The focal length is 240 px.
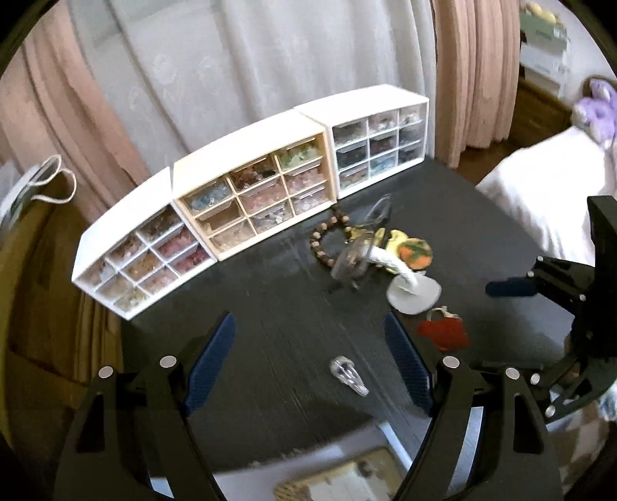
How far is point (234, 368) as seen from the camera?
0.714 feet

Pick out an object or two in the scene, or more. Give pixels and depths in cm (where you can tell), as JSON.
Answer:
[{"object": "red crochet keychain", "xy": [443, 333], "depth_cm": 17.2}, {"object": "clear hair clip", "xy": [349, 376]}, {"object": "gold-framed card", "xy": [346, 481]}, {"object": "bead bracelet", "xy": [328, 242]}]

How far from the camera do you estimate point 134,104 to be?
1.508 ft

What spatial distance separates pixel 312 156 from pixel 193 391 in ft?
0.863

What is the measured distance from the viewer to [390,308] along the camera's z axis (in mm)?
227

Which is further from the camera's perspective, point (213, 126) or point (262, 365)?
point (213, 126)

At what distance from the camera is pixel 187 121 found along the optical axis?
57.8 centimetres

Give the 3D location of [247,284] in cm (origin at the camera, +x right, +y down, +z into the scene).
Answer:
(-7.3, 3.9, 27.7)

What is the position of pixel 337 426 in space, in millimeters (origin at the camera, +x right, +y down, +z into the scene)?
(25, 155, 168)

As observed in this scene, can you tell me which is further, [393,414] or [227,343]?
[393,414]

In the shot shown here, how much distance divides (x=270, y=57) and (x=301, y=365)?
78.4 cm

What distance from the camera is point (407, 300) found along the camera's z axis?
215 millimetres

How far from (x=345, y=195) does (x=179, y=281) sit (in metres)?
0.267

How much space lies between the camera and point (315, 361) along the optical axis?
0.689 feet

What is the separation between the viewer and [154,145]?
58.5 centimetres

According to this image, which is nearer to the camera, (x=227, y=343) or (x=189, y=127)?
(x=227, y=343)

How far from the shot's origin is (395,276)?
0.807 ft

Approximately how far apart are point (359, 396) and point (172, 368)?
173 mm
